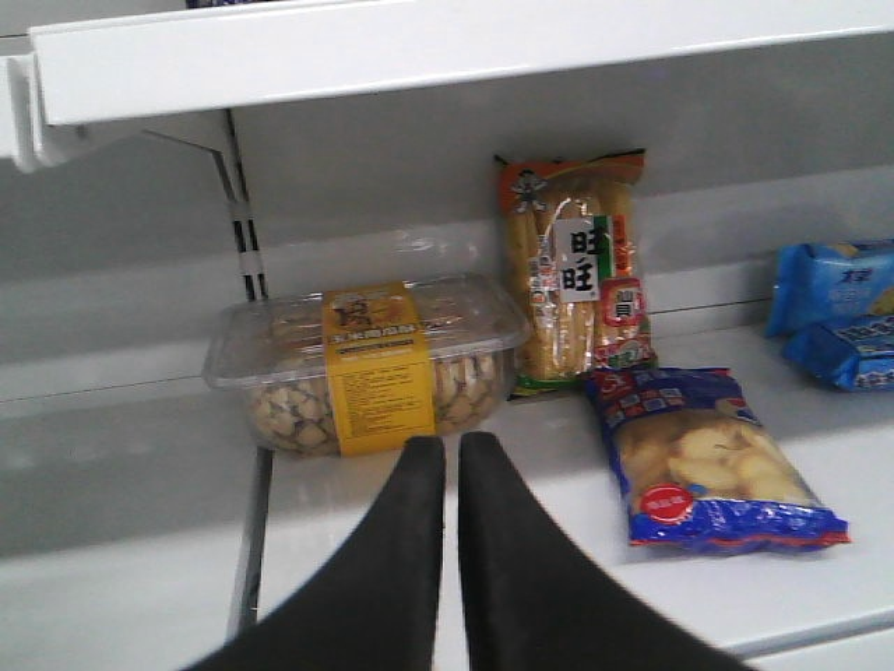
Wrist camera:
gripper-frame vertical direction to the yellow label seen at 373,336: Down.
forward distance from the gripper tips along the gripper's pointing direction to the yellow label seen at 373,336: 0.366 meters.
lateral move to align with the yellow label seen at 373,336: Left by 0.051 meters.
